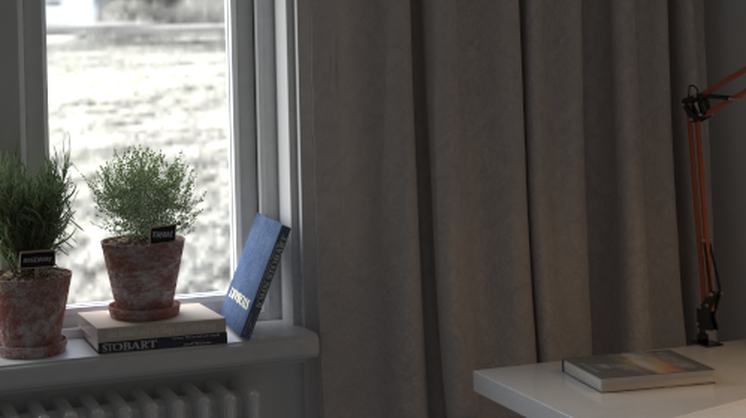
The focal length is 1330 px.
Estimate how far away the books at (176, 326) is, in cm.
244.1
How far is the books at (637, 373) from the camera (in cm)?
226.9
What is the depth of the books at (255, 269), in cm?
250.8
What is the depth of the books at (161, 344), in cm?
244.8
